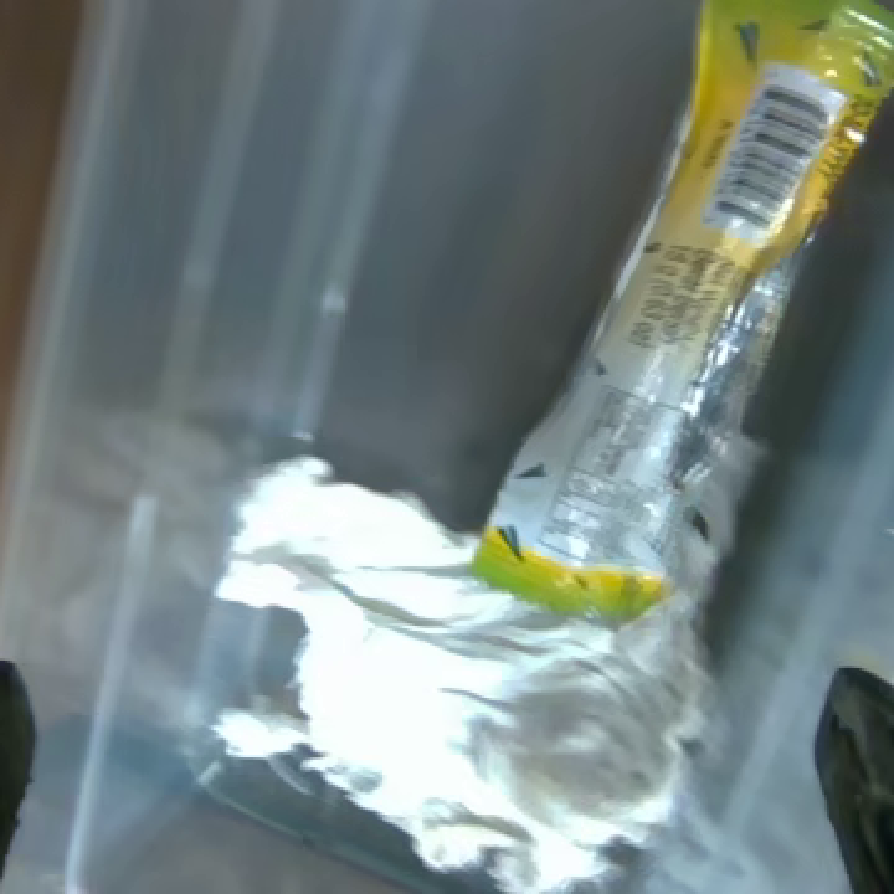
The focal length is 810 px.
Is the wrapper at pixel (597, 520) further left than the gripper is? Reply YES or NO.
NO
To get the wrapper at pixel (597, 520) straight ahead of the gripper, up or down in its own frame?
down
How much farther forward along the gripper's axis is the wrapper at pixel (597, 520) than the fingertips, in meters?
0.088 meters
